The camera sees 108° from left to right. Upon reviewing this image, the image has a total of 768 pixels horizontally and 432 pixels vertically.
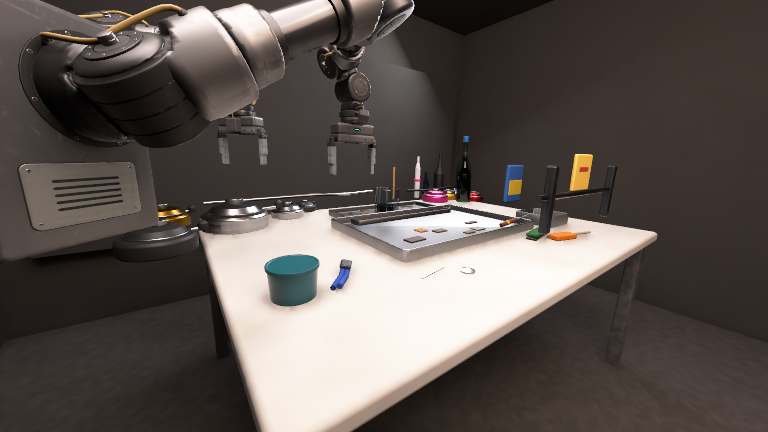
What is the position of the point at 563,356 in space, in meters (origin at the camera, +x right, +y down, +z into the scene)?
(1.027, 0.804, 1.608)

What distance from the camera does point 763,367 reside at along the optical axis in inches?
61.37

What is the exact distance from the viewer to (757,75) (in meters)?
1.702

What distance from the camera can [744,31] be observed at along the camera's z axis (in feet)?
5.655

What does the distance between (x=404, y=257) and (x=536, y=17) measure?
117.75 inches

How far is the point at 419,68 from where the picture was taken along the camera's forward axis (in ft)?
9.890

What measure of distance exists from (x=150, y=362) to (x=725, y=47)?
3.887m

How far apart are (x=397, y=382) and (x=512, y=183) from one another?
2135 millimetres

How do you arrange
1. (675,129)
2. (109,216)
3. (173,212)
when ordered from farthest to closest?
(675,129), (173,212), (109,216)

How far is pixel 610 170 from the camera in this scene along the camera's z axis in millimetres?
1193

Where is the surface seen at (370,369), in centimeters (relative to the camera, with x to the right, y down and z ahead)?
(-2.2, 25.5, 46.7)

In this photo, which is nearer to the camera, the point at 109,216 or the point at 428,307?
the point at 109,216

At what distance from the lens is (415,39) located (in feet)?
9.568

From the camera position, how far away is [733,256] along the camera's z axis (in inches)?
72.85

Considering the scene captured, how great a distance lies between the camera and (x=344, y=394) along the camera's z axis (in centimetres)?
41.7

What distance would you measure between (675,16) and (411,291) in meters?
2.781

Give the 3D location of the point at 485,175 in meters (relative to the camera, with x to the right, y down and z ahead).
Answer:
(1.182, -0.472, 3.274)

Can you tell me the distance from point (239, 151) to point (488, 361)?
2.127 m

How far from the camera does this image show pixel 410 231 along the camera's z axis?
128.7 cm

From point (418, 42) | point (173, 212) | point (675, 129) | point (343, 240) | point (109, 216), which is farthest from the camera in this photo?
point (418, 42)

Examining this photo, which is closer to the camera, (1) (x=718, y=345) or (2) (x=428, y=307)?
(2) (x=428, y=307)

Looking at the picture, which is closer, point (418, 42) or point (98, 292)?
point (98, 292)

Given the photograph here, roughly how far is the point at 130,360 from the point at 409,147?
265.6 centimetres
